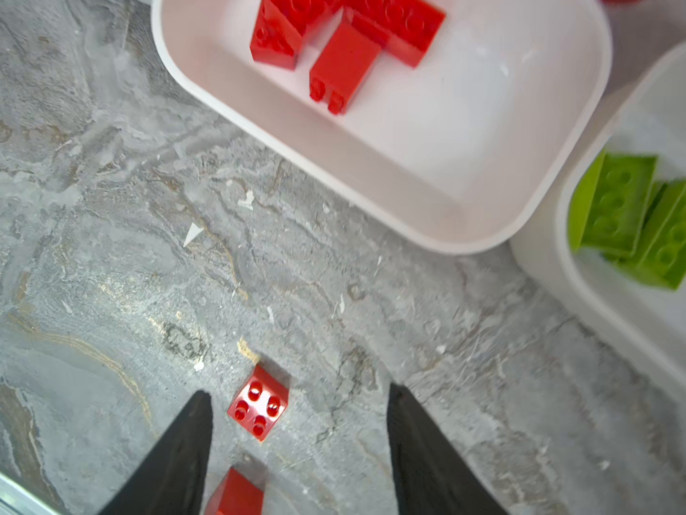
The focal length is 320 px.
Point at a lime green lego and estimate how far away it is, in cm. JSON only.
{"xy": [616, 216], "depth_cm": 21.8}
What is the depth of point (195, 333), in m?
0.247
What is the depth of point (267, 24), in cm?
22.2
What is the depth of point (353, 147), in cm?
24.5
